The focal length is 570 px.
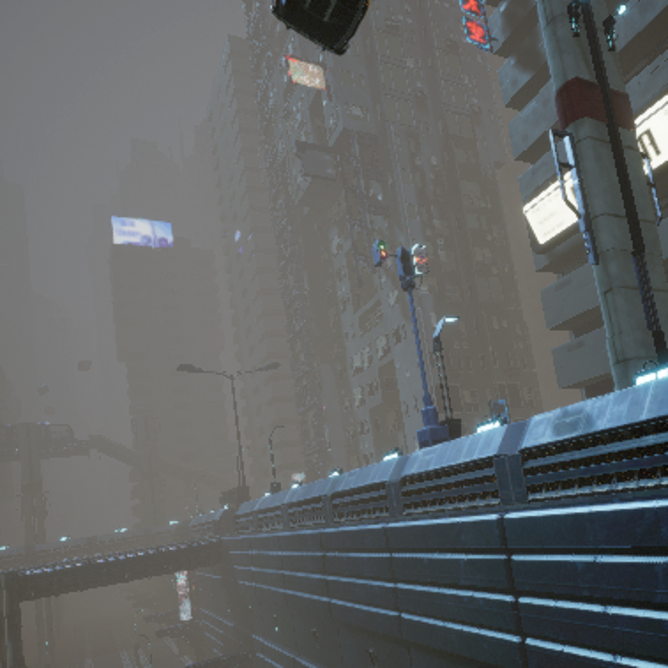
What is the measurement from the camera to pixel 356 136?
48.3 meters

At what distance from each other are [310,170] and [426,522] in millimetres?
38080

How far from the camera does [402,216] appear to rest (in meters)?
45.6

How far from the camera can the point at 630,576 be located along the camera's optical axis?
29.2ft

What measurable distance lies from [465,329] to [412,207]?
10.5 m

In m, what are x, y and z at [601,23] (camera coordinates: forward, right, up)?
(15.65, 7.24, 8.16)

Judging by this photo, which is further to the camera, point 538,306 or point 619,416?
point 538,306

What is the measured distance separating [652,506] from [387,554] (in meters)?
10.5

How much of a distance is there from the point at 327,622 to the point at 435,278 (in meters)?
29.0

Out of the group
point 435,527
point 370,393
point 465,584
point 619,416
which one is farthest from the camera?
point 370,393

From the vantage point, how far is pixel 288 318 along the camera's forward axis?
62.9m

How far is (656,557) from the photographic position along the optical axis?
8.52 meters

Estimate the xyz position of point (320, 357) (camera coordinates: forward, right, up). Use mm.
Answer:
(61042, -1069, -2880)

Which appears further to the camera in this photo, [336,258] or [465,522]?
[336,258]

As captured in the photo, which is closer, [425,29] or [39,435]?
[425,29]

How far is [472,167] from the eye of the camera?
50.3m

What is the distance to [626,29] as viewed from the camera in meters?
23.4

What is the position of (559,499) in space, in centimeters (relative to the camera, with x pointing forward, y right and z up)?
(1136, 491, -359)

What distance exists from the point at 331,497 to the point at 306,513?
326 cm

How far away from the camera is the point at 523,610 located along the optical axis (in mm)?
11383

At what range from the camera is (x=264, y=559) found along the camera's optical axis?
3037 cm

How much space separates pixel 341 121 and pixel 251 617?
37.5 metres

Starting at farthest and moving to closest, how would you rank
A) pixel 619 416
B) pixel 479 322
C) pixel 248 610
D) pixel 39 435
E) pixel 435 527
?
pixel 39 435 > pixel 479 322 > pixel 248 610 > pixel 435 527 > pixel 619 416
